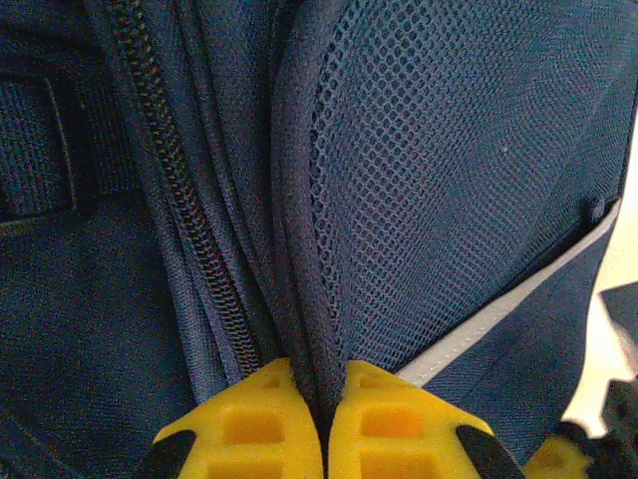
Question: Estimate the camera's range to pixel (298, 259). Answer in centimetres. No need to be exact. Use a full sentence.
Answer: Pixel (298, 259) appears at a camera distance of 7 centimetres.

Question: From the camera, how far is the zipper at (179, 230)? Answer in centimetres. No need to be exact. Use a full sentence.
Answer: The z-distance from the camera to the zipper at (179, 230) is 9 centimetres.

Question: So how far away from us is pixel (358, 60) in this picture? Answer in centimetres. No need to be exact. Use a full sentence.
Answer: Seen from the camera, pixel (358, 60) lies at a depth of 7 centimetres.

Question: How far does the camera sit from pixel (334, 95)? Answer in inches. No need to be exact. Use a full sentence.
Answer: Pixel (334, 95) has a depth from the camera of 3 inches.

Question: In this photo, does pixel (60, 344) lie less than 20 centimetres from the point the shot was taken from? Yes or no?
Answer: Yes.

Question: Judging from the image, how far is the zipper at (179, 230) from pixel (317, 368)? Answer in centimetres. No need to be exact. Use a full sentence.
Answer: Pixel (317, 368) lies at a distance from the zipper at (179, 230) of about 5 centimetres.

